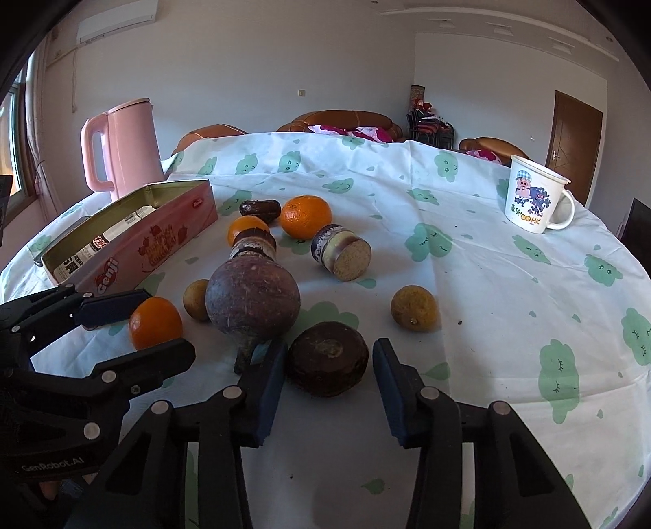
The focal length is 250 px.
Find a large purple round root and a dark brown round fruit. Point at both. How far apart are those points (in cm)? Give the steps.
Large purple round root: at (252, 303), depth ~ 10.9 cm
Dark brown round fruit: at (328, 358), depth ~ 10.4 cm
Gap across the image ~ 4.1 cm
Depth gap = 10.9 - 10.4 = 0.5 cm
Straight-line distance = sqrt(gap across the image**2 + depth gap**2) = sqrt(4.1**2 + 0.5**2) = 4.1 cm
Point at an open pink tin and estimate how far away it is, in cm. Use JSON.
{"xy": [134, 240], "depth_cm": 16.4}
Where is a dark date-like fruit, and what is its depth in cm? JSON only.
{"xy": [259, 208], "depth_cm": 23.1}
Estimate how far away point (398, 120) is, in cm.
357.6
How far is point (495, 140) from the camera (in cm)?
271.3
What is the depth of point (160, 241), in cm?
19.2
